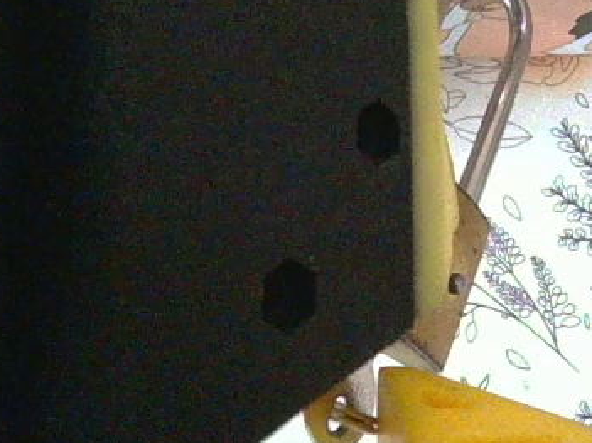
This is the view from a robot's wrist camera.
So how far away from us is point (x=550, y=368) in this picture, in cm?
16.0

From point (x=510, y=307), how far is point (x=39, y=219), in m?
0.139

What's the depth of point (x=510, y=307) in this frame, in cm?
16.2

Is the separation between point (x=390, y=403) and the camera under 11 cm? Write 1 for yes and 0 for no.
1

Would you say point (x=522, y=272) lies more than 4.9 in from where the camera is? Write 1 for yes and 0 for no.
1

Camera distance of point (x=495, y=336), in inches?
6.3

